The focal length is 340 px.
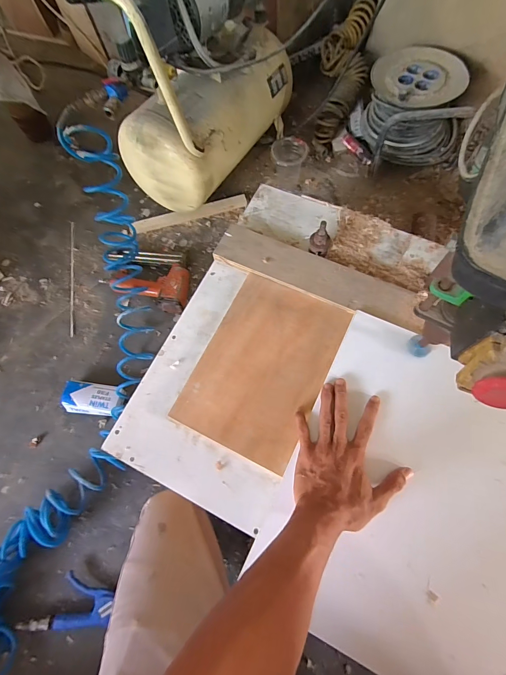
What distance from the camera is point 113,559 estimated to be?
0.66 metres

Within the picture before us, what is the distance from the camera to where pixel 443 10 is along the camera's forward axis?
0.83 meters

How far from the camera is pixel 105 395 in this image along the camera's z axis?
739mm

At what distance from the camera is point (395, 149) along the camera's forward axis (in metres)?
0.92

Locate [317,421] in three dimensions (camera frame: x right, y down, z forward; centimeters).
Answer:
(9.0, 11.7, 47.5)

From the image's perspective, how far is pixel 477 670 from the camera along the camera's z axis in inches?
14.57

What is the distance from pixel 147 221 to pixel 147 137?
0.25m

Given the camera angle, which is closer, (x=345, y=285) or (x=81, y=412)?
(x=345, y=285)

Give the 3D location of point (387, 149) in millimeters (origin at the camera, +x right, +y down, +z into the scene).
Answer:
(367, -513, 928)

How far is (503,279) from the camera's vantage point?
0.21 metres

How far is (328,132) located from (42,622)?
1283 millimetres

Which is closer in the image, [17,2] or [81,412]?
[81,412]

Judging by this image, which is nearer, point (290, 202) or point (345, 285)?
point (345, 285)

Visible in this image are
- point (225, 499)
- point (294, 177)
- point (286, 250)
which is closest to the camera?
point (225, 499)

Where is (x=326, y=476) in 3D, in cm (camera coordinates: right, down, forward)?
(9.2, 17.5, 42.8)

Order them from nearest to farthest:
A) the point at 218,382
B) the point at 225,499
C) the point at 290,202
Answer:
the point at 225,499
the point at 218,382
the point at 290,202

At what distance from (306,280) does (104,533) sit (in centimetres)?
62.5

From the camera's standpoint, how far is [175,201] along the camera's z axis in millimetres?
802

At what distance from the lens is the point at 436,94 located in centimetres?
79.2

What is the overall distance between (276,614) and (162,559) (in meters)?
0.28

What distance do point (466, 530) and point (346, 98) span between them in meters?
1.01

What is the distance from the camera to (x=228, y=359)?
54.1 centimetres

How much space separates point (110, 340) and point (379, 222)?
641 mm
